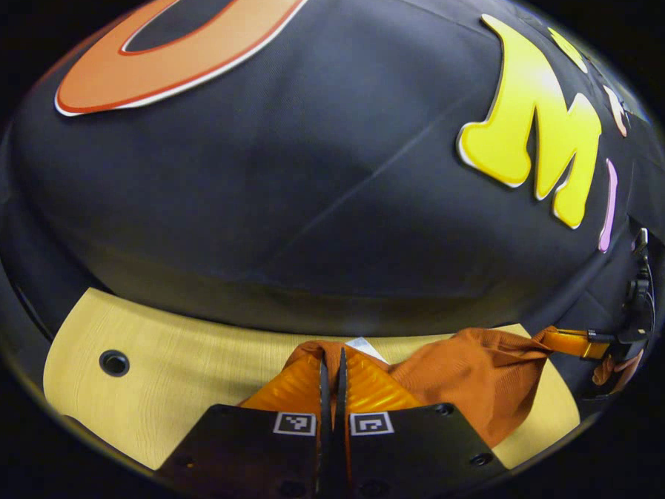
What's the distance to the wooden table near column 177, row 365 from the camera position (millimetres)?
Answer:
229
Find the depth of pixel column 186, row 380. Give it in millimetres.
Answer:
215
Depth estimate for pixel column 254, row 274, please. Give it in millimetres.
Answer:
203
Does the camera see pixel column 429, row 271 from a shorter distance than pixel column 207, row 156? (Y/N)
Answer:
N
So how far away from us is pixel column 371, row 83 in this picture (millimetres)?
Answer:
128
how far away is pixel column 158, row 326 from the camera in this shot
Give it in millimetres.
Answer:
267
Estimate the distance that separates pixel column 158, row 326 and the wooden table near column 177, row 365. Give it in millimetres.
Answer:
80
